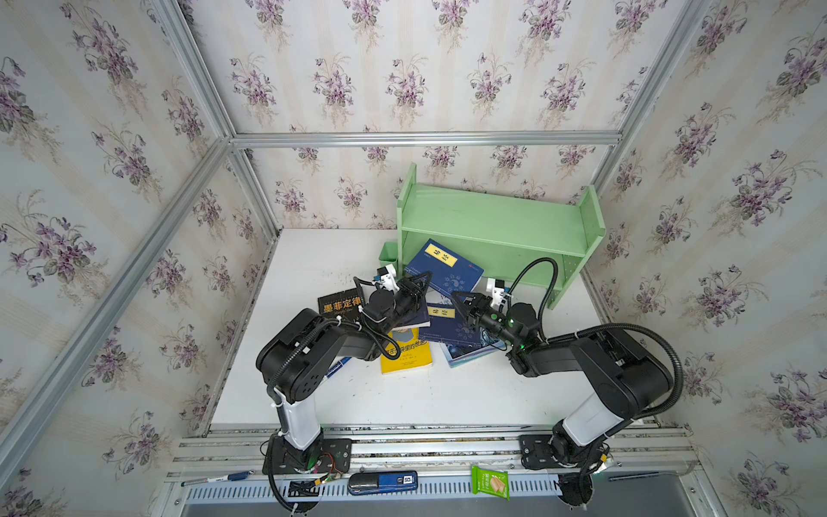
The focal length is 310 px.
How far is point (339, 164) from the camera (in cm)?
110.1
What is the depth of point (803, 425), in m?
0.557
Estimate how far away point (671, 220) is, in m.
0.841
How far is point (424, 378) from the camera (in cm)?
86.8
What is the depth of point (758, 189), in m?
0.634
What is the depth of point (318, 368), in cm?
48.7
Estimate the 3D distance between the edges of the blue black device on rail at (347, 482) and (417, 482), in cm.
15.0
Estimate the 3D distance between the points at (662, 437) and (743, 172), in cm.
64.4
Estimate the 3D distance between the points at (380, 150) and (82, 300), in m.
0.824
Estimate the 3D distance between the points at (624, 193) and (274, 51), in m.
1.122
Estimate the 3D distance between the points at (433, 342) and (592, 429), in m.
0.442
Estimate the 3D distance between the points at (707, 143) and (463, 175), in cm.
64.9
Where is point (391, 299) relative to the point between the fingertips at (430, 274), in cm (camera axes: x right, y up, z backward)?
-9.4, -5.0, 15.8
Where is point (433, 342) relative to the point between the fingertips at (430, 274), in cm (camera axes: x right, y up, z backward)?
1.1, -20.0, -4.6
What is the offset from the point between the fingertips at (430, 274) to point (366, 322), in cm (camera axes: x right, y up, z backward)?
-15.3, -10.3, 14.8
